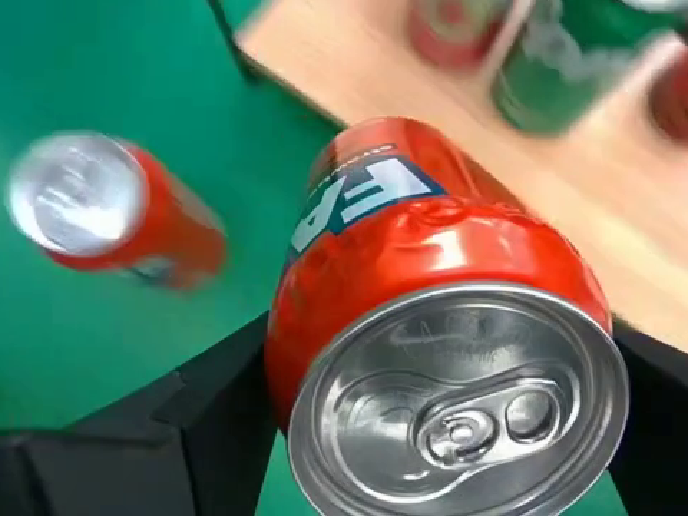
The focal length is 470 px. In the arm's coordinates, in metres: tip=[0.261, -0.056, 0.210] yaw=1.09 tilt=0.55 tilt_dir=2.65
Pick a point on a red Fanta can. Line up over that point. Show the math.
Red Fanta can: at (442, 330)
Going straight down, the gripper lands at: (441, 332)
Error right in the picture ≈ -0.004 m
Error up in the picture ≈ -0.001 m
Picture right, in the arm's axes = (cos(yaw), sin(yaw)) = (cos(1.09), sin(1.09)) = (0.462, 0.887)
Picture up, in the arm's axes = (-sin(yaw), cos(yaw)) = (-0.887, 0.462)
Move = error right × picture right + error up × picture up = -0.004 × (0.462, 0.887) + (-0.001) × (-0.887, 0.462) = (-0.001, -0.004) m
New position = tip + move = (0.261, -0.056) + (-0.001, -0.004) = (0.260, -0.060) m
Distance to move = √((-0.001)² + (-0.004)²) = 0.004 m
Already lined up (within 0.02 m)? 0.004 < 0.02, so yes
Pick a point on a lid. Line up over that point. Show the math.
Lid: at (463, 409)
Going straight down, the gripper lands at: (441, 332)
Error right in the picture ≈ 0.000 m
Error up in the picture ≈ -0.013 m
Picture right, in the arm's axes = (cos(yaw), sin(yaw)) = (cos(1.09), sin(1.09)) = (0.462, 0.887)
Picture up, in the arm's axes = (-sin(yaw), cos(yaw)) = (-0.887, 0.462)
Move = error right × picture right + error up × picture up = 0.000 × (0.462, 0.887) + (-0.013) × (-0.887, 0.462) = (0.012, -0.006) m
New position = tip + move = (0.261, -0.056) + (0.012, -0.006) = (0.273, -0.062) m
Distance to move = √(0.012² + (-0.006)²) = 0.013 m
Already lined up (within 0.02 m)? 0.013 < 0.02, so yes
